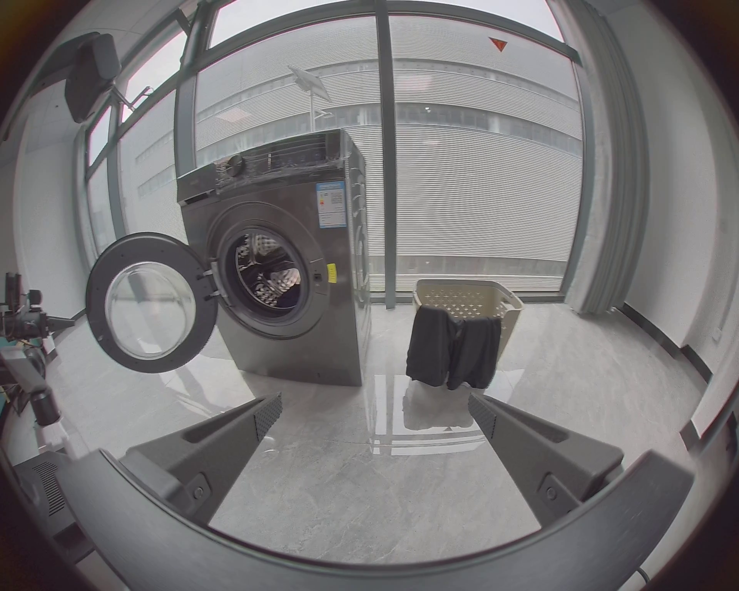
Depth comparison of the point at (335,267) and the point at (450,157): the farther is the point at (450,157).
Measured from the camera, the point at (420,181) is 42in away.
The nearer to the camera, of the point at (504,241) and the point at (312,188), is the point at (312,188).
